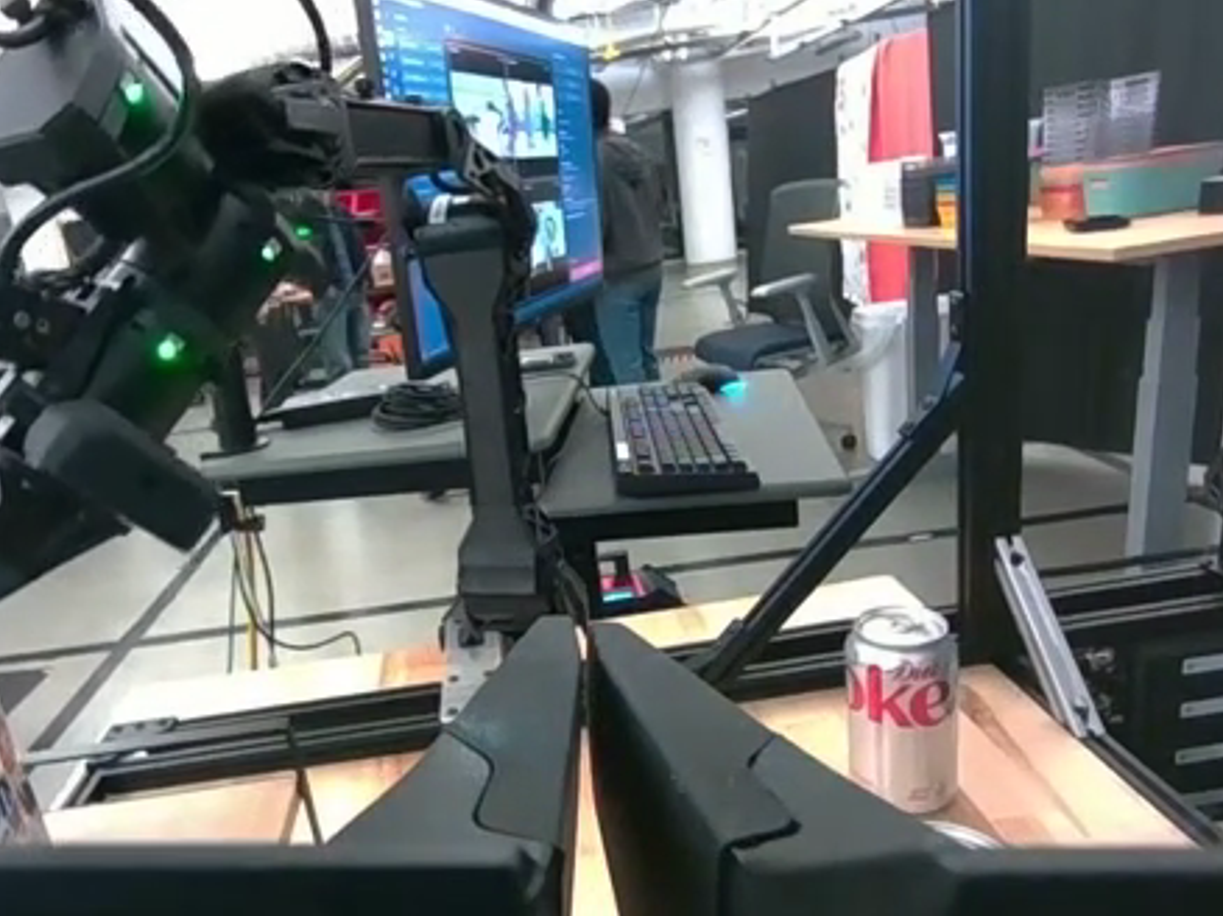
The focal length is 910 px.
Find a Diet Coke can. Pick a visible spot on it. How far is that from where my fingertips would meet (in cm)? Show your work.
Where the fingertips would meet: pixel (583, 657), depth ≈ 11.0 cm
Diet Coke can: pixel (897, 646), depth ≈ 54.9 cm
Ahead = object depth - fingertip depth = 54.9 - 11.0 = 43.9 cm
Right of the fingertips ≈ 23.3 cm
Down from the fingertips ≈ 7.0 cm
Distance = sqrt(ahead^2 + right^2 + down^2) = sqrt(43.9^2 + 23.3^2 + 7.0^2) = 50.2 cm
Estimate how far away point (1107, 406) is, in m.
2.985
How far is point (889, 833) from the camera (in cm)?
5.9
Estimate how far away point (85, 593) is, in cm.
343.4
